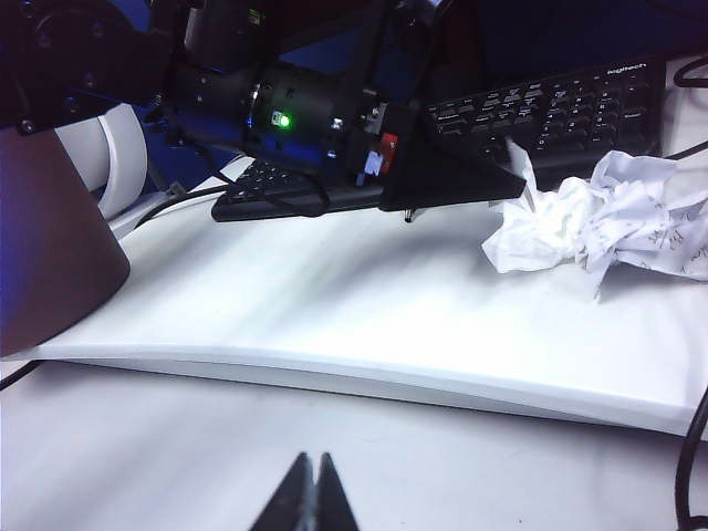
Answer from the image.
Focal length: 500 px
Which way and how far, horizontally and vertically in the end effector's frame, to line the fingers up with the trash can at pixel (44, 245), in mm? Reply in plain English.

Aligning the claw with the trash can at pixel (44, 245) in the tool frame takes 269 mm left and 132 mm down.

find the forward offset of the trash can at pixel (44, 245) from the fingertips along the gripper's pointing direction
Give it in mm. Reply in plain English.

Along the gripper's pointing direction, the trash can at pixel (44, 245) lies ahead of the fingertips by 311 mm.

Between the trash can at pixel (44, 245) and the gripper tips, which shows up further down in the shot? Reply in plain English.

The gripper tips are further down in the shot.

